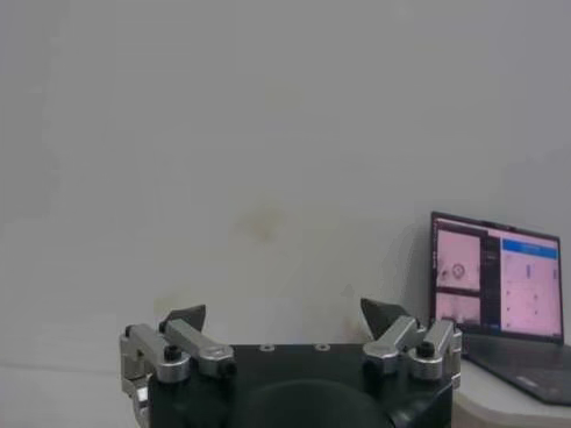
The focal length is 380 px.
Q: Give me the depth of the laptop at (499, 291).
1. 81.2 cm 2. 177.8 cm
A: 1
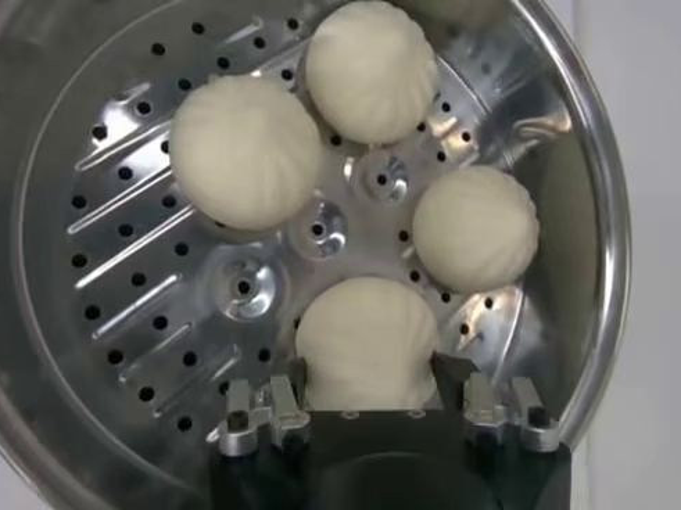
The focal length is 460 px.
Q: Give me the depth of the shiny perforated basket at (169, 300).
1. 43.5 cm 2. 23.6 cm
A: 2
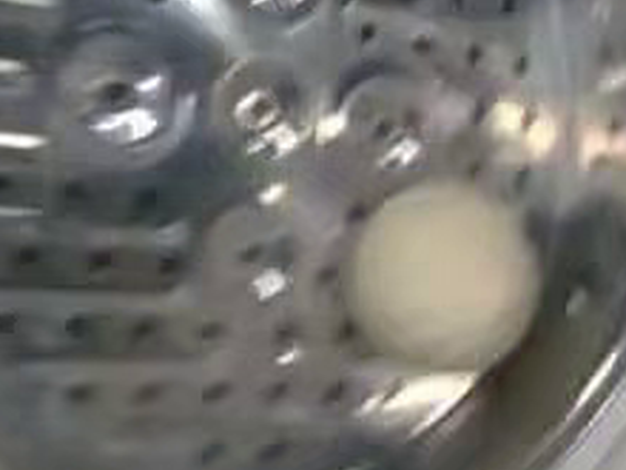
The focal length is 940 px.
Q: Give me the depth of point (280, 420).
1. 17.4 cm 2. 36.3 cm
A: 2
